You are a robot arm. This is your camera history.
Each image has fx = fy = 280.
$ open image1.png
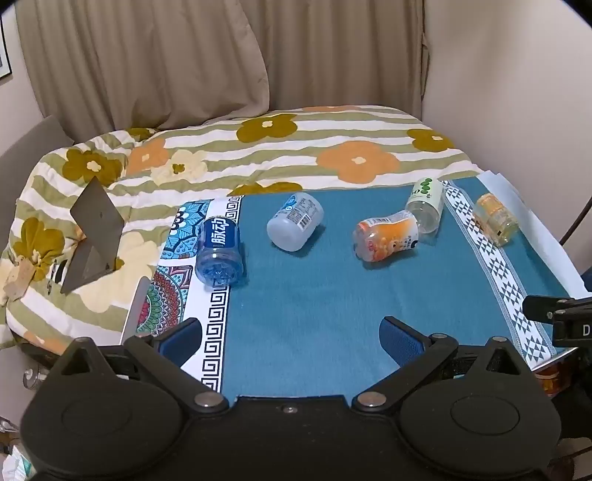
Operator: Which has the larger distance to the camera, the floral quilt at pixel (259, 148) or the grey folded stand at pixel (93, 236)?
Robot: floral quilt
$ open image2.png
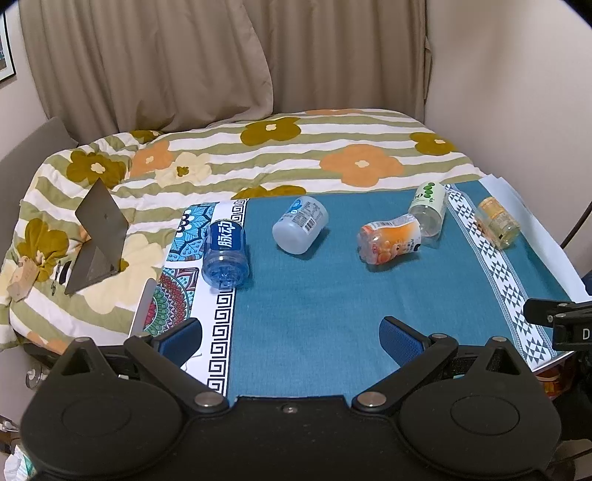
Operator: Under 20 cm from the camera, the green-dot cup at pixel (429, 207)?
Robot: No
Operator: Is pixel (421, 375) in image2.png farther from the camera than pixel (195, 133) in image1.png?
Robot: No
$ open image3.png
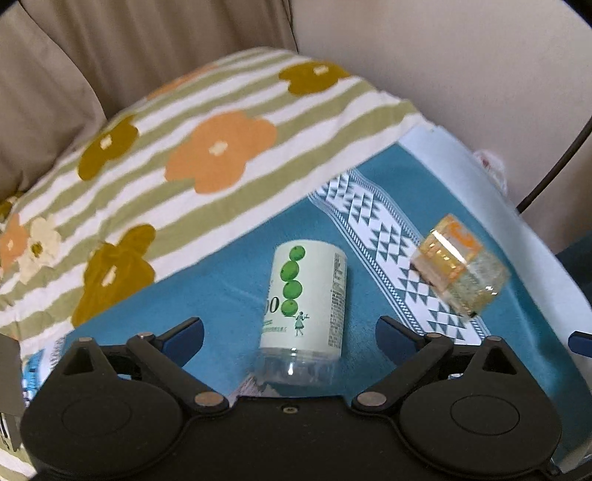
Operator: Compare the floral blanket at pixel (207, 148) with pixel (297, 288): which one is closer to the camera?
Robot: pixel (297, 288)
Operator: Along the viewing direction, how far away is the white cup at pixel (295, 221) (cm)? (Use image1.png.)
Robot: 38.1
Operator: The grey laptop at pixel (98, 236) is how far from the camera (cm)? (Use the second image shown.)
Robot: 62.3
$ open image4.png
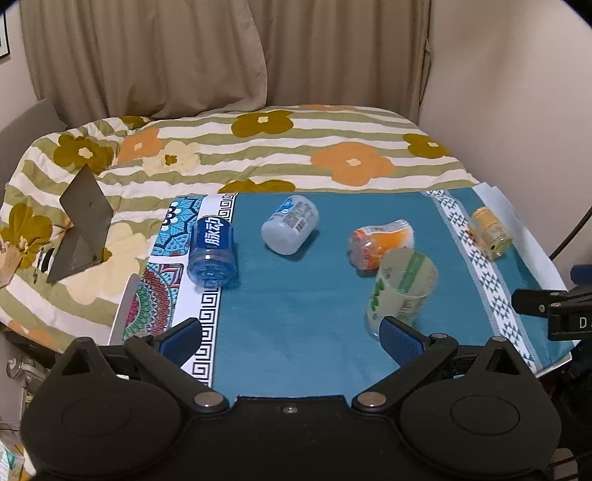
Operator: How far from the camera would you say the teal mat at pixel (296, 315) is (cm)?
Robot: 34.8
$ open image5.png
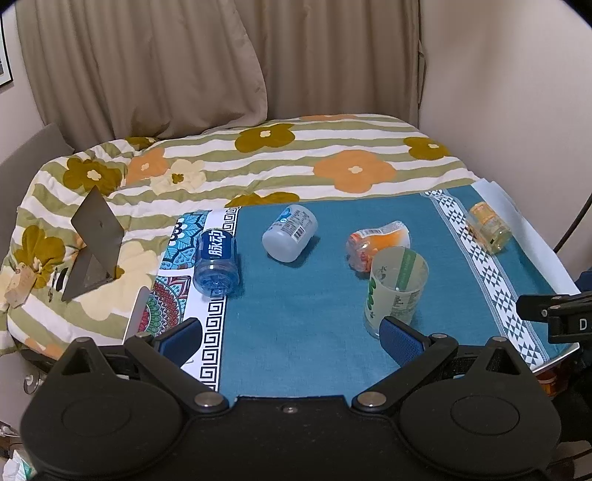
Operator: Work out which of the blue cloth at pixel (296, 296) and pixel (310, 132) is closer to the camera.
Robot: blue cloth at pixel (296, 296)
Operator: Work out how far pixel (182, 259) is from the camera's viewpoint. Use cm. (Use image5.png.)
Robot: 45.2
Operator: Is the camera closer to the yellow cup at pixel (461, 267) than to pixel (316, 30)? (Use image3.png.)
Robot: Yes
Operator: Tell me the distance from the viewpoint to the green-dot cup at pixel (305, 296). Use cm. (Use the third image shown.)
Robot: 18.7
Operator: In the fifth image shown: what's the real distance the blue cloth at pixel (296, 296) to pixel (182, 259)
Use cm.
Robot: 21.2
